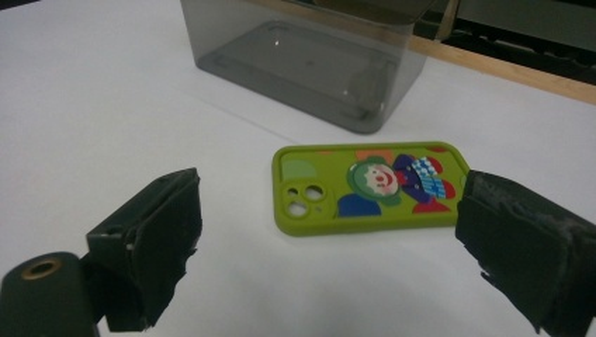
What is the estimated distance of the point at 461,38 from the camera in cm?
164.1

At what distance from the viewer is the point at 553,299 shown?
61 mm

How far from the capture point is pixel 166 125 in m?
0.274

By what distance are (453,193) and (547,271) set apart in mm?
168

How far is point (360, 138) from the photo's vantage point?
0.271 meters

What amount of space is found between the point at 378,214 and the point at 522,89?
10.50 inches

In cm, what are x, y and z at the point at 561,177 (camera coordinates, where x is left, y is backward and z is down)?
(-21.6, -24.8, 0.8)

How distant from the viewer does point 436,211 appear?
0.684ft

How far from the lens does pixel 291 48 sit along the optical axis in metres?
0.254

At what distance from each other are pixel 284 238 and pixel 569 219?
0.516 feet

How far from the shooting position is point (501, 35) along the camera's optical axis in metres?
1.381

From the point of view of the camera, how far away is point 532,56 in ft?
5.335

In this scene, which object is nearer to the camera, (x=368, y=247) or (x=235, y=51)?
(x=368, y=247)

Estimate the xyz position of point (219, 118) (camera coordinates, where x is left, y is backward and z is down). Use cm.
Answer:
(7.2, -28.4, -4.6)

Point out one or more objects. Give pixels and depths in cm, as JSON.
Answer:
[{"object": "green phone case", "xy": [370, 187], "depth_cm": 22.0}]

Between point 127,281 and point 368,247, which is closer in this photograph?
point 127,281

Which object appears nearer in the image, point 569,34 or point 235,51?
point 235,51

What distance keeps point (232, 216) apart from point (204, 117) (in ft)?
0.382
